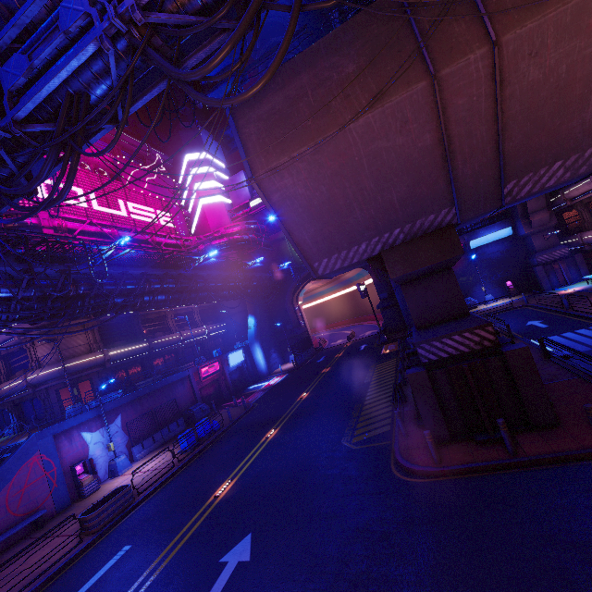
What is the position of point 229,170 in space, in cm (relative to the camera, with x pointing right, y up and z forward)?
(-1264, 2395, 5656)

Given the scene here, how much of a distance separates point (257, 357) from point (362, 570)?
32.2 metres

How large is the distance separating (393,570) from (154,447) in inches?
837

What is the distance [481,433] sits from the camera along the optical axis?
34.0 feet

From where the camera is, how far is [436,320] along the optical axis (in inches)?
453

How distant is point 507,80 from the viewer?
780cm

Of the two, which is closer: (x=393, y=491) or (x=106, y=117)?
(x=106, y=117)

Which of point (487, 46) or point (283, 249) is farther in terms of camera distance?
point (283, 249)

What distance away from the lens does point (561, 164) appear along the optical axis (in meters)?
9.27

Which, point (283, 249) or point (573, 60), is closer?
point (573, 60)

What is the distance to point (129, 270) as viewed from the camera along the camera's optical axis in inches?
720

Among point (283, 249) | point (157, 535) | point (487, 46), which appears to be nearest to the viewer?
point (487, 46)

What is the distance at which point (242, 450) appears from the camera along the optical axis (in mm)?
17172

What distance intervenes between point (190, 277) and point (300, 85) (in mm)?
19091

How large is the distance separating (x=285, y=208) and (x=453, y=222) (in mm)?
6129

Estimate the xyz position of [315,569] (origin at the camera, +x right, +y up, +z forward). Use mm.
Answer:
(512, -7034, 7617)

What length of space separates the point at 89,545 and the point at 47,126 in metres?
15.9

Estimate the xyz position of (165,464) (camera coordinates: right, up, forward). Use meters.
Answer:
(-8.22, -10.60, 18.58)

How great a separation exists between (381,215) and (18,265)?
1559cm

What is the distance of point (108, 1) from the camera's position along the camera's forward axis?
7957 mm

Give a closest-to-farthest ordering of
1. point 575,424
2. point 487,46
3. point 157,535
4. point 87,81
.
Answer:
point 487,46
point 87,81
point 575,424
point 157,535

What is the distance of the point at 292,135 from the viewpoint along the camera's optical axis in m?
9.16

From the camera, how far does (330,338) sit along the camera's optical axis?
5884cm
